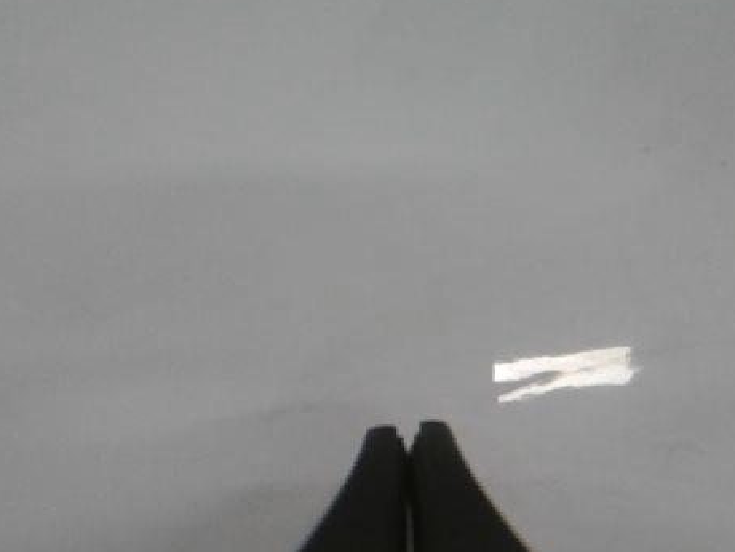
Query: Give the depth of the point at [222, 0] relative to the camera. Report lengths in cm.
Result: 15.2 centimeters
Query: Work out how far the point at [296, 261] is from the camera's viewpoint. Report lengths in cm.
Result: 14.9 centimeters
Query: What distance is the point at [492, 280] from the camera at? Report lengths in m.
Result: 0.149 meters
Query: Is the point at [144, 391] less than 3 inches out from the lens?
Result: no
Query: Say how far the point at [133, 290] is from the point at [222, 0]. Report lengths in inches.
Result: 2.3 inches
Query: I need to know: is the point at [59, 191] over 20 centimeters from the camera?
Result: no
